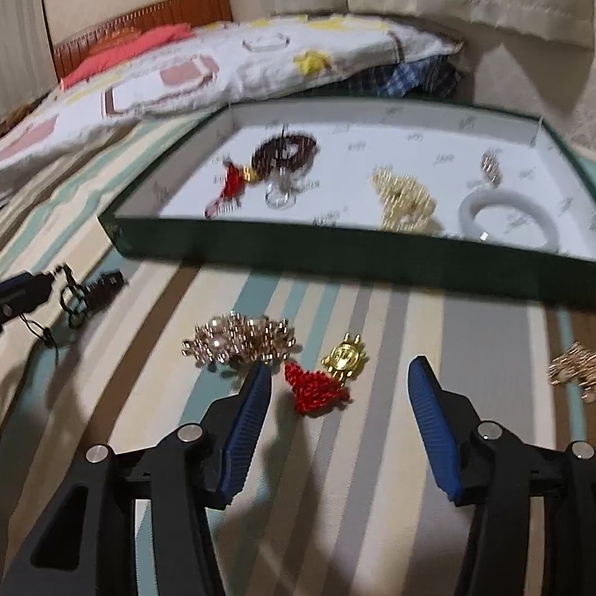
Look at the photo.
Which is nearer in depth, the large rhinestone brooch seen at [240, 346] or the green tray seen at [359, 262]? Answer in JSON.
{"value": "large rhinestone brooch"}

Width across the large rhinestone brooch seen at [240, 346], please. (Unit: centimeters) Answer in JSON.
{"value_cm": 2.6}

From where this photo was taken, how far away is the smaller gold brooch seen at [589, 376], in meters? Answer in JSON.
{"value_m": 0.120}

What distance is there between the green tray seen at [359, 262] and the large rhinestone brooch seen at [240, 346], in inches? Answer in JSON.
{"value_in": 2.7}

